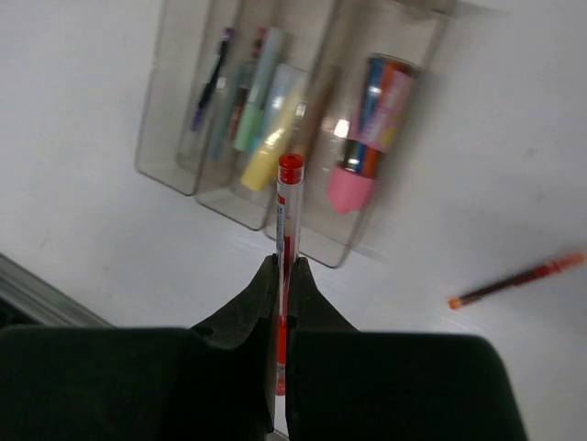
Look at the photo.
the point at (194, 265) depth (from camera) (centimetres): 44.2
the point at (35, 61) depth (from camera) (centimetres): 47.2
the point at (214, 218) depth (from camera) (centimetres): 41.8
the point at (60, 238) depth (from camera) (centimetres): 52.7
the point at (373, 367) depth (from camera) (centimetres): 3.1
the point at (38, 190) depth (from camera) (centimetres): 52.3
